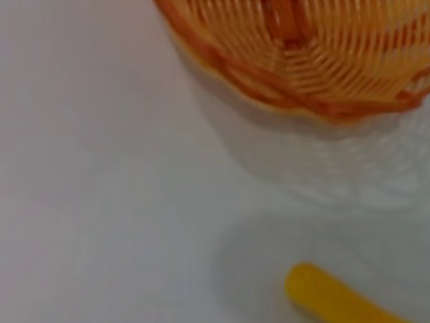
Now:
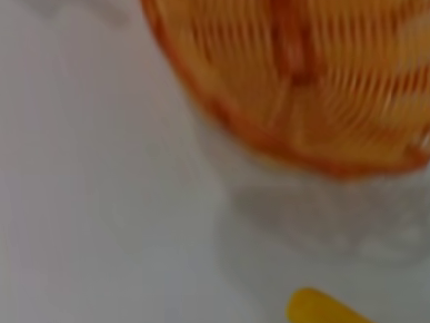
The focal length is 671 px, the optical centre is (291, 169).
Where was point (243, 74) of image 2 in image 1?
[237, 38]
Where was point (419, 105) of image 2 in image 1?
[407, 57]
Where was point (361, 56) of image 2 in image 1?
[349, 18]
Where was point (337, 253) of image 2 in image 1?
[336, 203]
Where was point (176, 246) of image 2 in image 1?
[180, 201]
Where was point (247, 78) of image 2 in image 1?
[240, 42]
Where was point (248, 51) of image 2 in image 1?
[240, 18]
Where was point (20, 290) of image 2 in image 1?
[31, 245]
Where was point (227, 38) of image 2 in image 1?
[219, 6]
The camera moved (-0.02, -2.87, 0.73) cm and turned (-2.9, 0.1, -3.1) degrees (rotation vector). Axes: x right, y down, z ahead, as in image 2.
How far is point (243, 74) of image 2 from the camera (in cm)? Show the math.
Same point in image 1: (237, 38)
Lens distortion: small
Without the rotation = (237, 38) rotated by (2.9, -0.1, 3.1) degrees = (243, 0)
Shift in y = 0 - 74 = -74 px
Pixels from centre = 0 - 169 = -169 px
Depth = (focal length * move down - pixels from centre * move ahead) / shift = (671 * (-2.87) - (-169) * 0.73) / (-74) = (-1925.77 - (-123.37)) / (-74) = -1802.4 / (-74) = 24.4 cm
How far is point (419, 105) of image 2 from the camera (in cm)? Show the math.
Same point in image 1: (407, 57)
Lens distortion: small
Without the rotation = (407, 57) rotated by (2.9, -0.1, 3.1) degrees = (414, 28)
Shift in y = 28 - 105 = -77 px
Pixels from centre = 28 - 169 = -141 px
Depth = (focal length * move down - pixels from centre * move ahead) / shift = (671 * (-2.87) - (-141) * 0.73) / (-77) = (-1925.77 - (-102.93)) / (-77) = -1822.84 / (-77) = 23.7 cm
